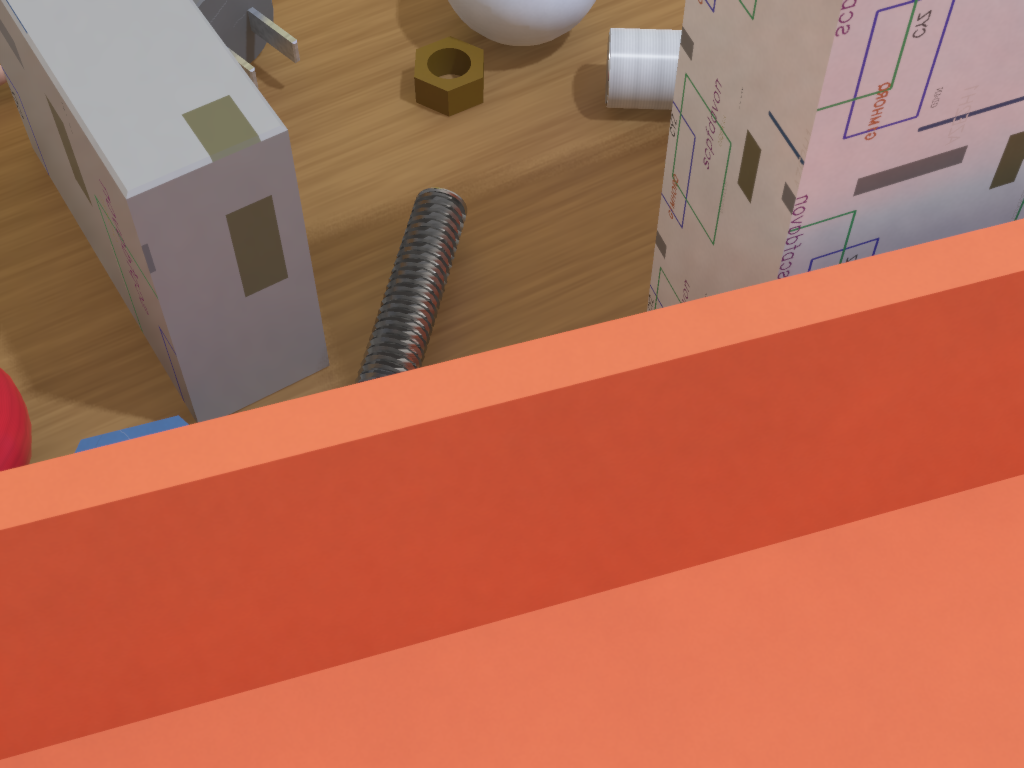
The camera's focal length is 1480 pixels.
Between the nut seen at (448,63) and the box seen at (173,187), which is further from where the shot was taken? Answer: the nut
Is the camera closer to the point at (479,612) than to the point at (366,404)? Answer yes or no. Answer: no
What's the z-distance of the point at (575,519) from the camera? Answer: about 24.9 cm
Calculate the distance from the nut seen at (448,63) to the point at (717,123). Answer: about 12.8 cm
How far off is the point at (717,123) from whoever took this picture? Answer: about 24.1 cm
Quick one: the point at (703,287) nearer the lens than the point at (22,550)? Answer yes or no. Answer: no
